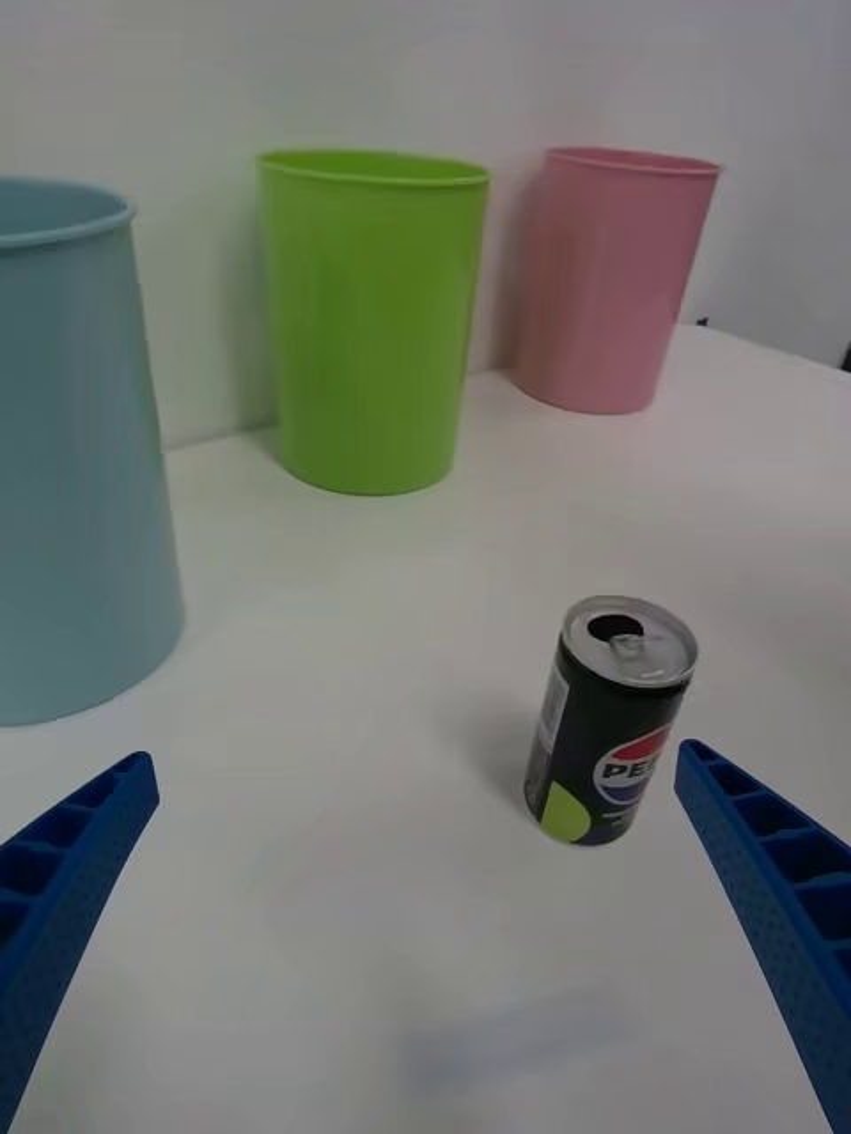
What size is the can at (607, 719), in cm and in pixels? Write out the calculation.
Actual size ≈ 11.2 cm
Endpoints: (572, 844), (641, 601)
Size in pixels = sqrt((641 - 572)^2 + (844 - 601)^2) = 253 px
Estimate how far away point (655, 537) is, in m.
0.522
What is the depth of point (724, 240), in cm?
92.5
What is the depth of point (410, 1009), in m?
0.249
